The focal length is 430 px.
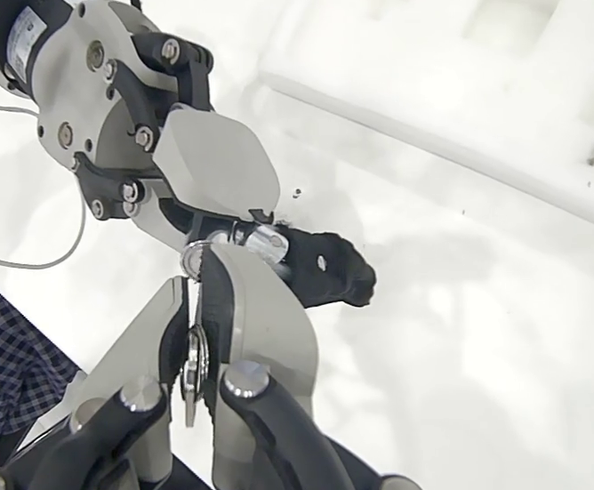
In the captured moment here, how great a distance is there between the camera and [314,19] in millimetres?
379

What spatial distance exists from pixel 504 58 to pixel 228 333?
0.34 m

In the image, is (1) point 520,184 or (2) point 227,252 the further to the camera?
(1) point 520,184

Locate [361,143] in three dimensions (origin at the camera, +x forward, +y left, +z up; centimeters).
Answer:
(39.4, -5.2, 8.7)

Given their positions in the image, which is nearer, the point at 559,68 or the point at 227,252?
the point at 227,252

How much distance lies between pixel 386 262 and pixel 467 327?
8.0 centimetres

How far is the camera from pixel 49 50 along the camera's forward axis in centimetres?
17.9

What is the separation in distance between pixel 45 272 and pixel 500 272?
1.585ft

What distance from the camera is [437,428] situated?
35.8cm

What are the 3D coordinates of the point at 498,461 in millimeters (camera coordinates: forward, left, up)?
(344, -155, -168)

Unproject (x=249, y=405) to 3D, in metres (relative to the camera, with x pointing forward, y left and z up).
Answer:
(0.078, 0.009, -0.030)

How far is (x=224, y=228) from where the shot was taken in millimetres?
165

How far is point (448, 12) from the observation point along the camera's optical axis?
35.6 cm

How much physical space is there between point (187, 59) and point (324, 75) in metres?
0.23

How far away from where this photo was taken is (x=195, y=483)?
727 mm

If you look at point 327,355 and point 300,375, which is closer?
point 300,375

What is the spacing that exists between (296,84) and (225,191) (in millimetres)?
252

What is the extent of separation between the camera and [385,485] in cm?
7.3

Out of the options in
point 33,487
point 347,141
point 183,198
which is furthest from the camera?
point 347,141

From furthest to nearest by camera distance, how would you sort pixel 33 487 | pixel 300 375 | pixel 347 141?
pixel 347 141 → pixel 300 375 → pixel 33 487

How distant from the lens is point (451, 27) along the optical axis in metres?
0.35

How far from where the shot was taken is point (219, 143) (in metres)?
0.16
